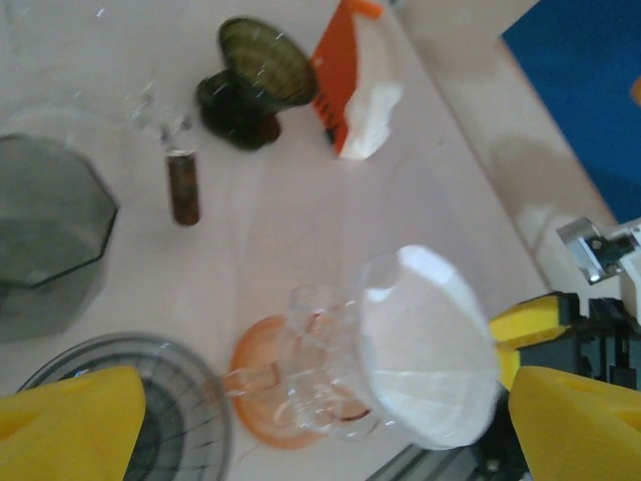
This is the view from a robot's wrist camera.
[request] If this photo were mirrored side-to-side, on which side of centre would the brown-filled vial be: right or left?
[reply] Right
[request] If the jug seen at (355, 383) and the brown-filled vial got mixed up and traded places, where would the brown-filled vial sit relative to the jug afterward, left or right?
[reply] Right
[request] Trimming the picture strip by strip from its top, does the brown-filled vial survive longer than the jug?
[reply] No
